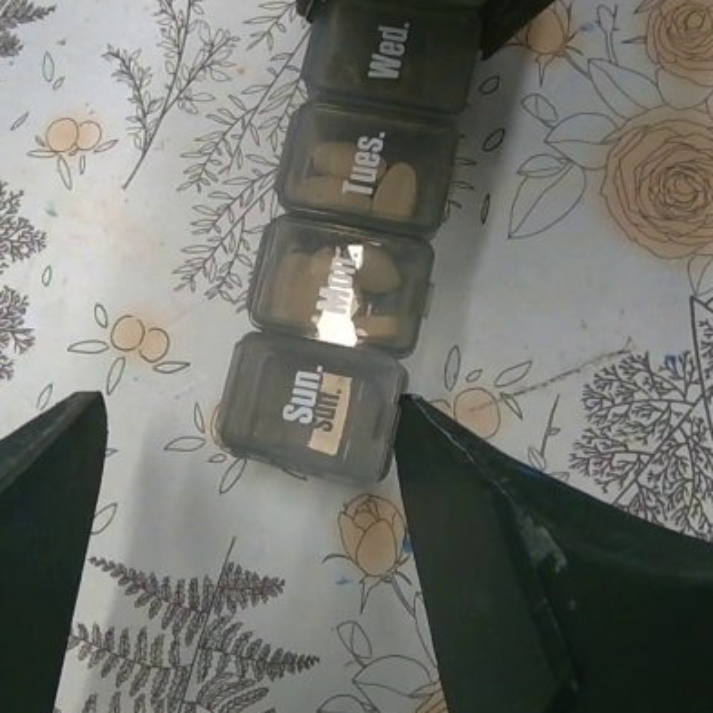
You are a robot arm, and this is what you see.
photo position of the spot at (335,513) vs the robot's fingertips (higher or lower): lower
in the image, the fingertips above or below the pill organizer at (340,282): below
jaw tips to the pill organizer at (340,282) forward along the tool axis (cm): 3
